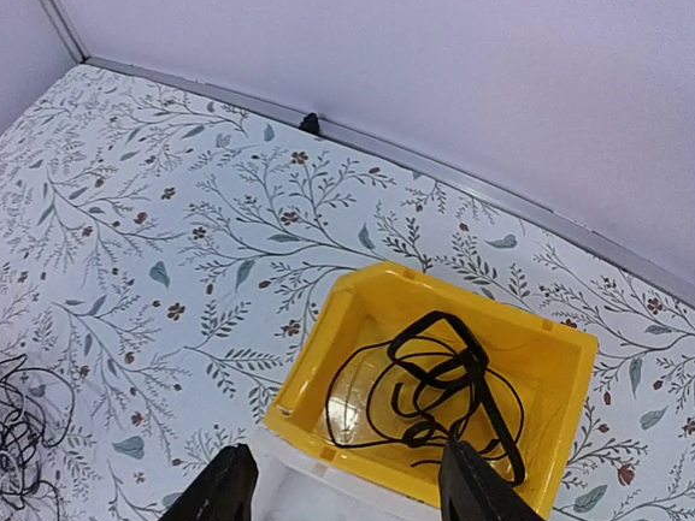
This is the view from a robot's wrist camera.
Operator: Distance to the surface at (104, 229) exceeds distance to the surface at (406, 466) by how much (centimeters)? Leave out the unit.
Robot: 14
Operator: How long would a straight line from the surface at (673, 147) to the surface at (454, 295) be (centimeters)? Leave out the unit.
Robot: 21
Operator: Is the separation between the surface at (443, 197) and the camera under 80 cm? (yes/no)
Robot: yes
Operator: What's the distance to the surface at (673, 147) from the camera position (centimeters)? Leave out the unit.
Robot: 23
Operator: Work out how far the surface at (443, 197) is from the surface at (406, 466). (in centimeters) Leave out the unit.
Robot: 23
